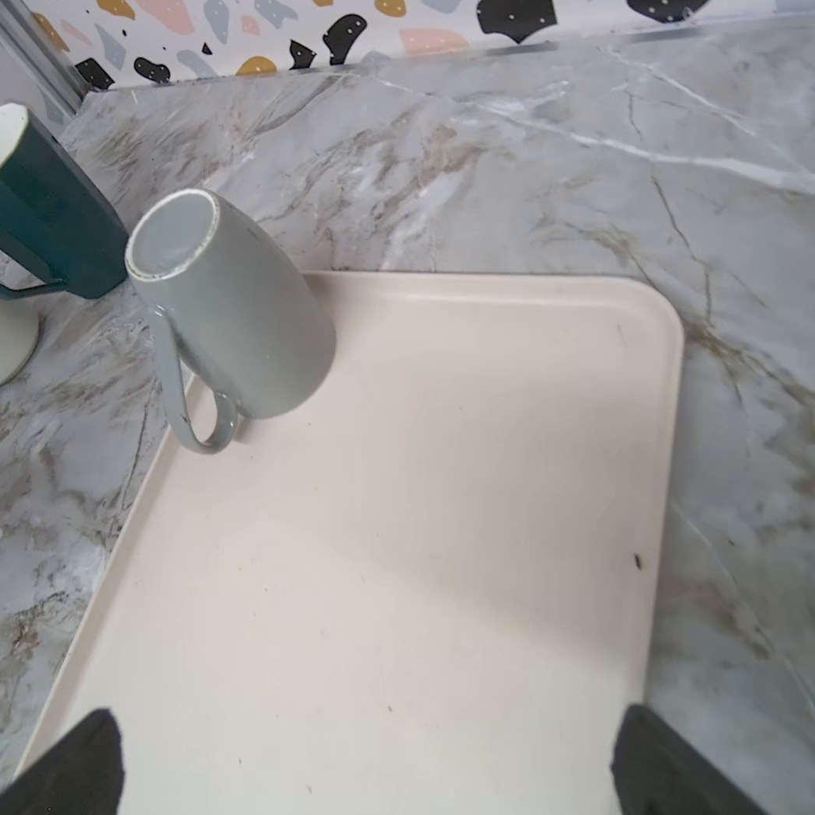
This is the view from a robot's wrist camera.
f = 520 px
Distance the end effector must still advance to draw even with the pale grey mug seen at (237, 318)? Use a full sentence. Looking down the gripper's axis, the fingertips are behind the pale grey mug seen at (237, 318) by 0.185 m.
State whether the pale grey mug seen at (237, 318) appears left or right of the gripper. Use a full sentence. From the hand's current position, the pale grey mug seen at (237, 318) is to the left.
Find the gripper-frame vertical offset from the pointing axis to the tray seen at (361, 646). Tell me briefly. Move 0.100 m down.
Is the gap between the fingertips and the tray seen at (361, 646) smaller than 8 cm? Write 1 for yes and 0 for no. 0
